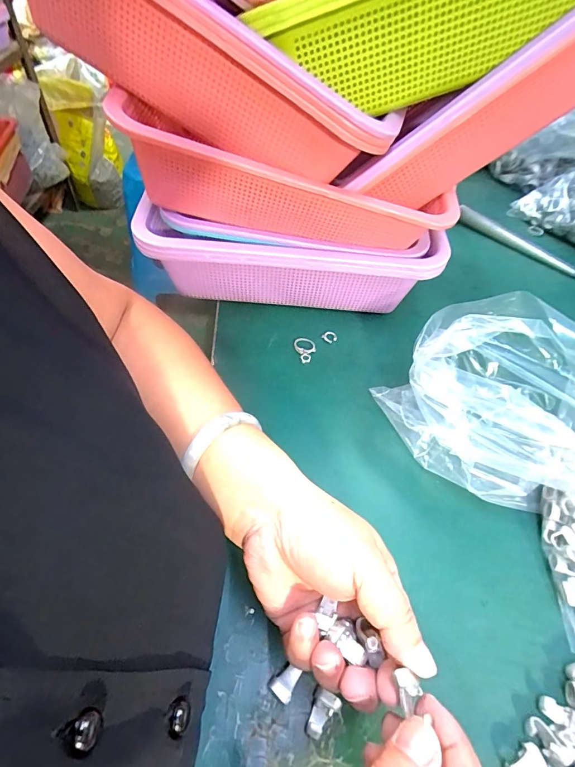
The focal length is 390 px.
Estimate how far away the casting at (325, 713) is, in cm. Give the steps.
Opposite edges: (331, 692), (312, 738)
Physical size ≈ 2.9 cm
Apparent size = √((331 − 312)² + (738 − 692)²) = 50 px
Depth = focal length × physical size ÷ apparent size = 390 × 2.9 ÷ 50 = 22.6 cm
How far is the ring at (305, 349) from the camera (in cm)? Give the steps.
Opposite edges: (304, 337), (304, 364)
Physical size ≈ 2.8 cm
Apparent size = 364 − 337 = 27 px
Depth = focal length × physical size ÷ apparent size = 390 × 2.8 ÷ 27 = 40.4 cm
